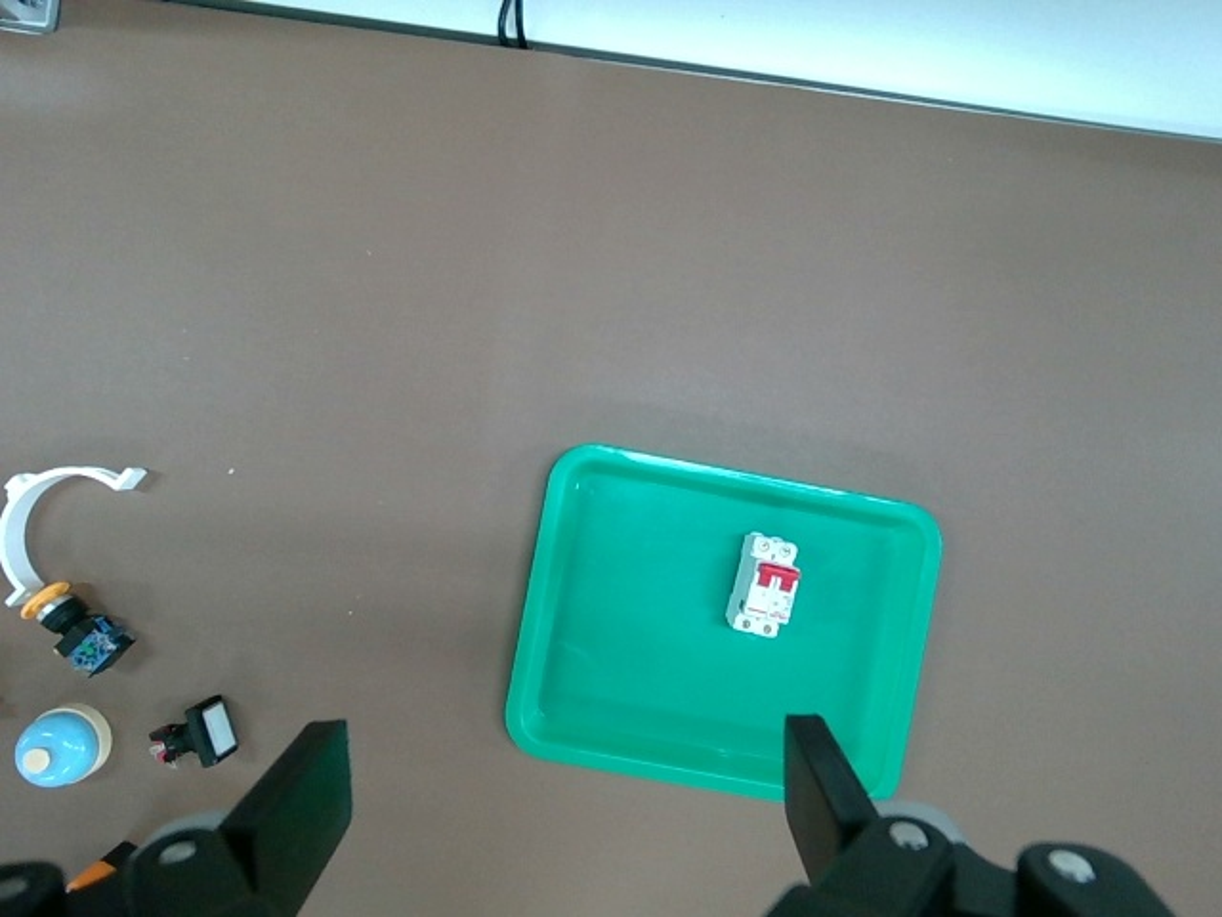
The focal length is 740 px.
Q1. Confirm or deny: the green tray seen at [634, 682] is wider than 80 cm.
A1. no

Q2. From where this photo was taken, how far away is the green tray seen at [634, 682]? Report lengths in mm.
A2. 635 mm

